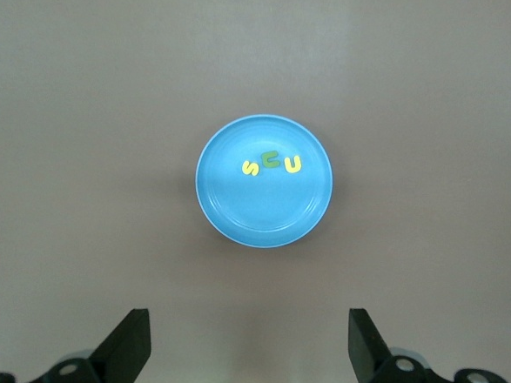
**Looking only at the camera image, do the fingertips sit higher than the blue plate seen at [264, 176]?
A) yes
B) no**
B) no

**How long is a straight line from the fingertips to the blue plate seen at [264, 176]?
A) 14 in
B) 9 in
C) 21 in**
A) 14 in

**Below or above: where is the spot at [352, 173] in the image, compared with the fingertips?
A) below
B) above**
B) above

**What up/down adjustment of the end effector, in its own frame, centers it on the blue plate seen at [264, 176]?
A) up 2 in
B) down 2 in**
A) up 2 in

